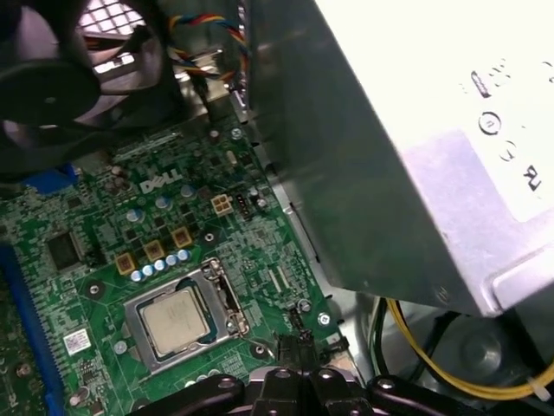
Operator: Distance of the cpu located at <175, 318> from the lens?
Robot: 20.2 cm.
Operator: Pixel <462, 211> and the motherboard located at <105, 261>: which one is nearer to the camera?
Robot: Pixel <462, 211>.
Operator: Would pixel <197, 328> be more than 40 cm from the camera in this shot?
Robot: No.
